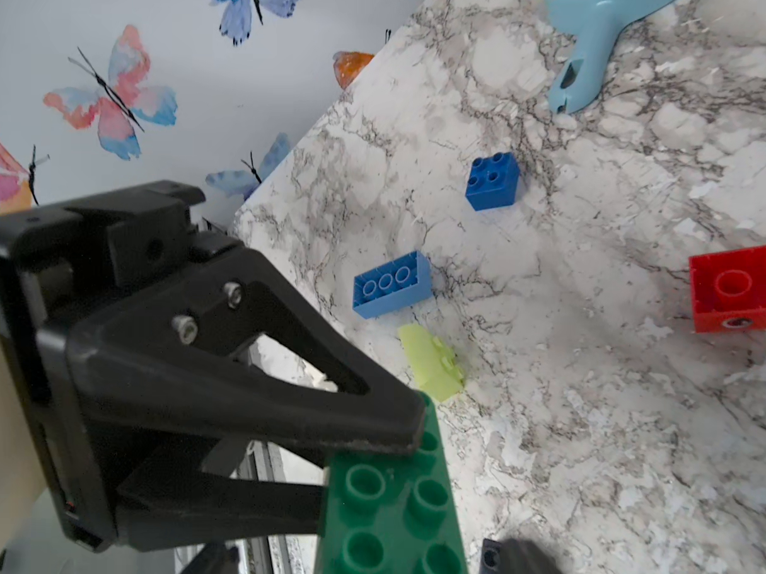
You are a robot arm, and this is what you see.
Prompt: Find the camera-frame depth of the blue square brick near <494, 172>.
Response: 31 cm

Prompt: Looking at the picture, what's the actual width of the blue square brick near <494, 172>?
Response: 4 cm

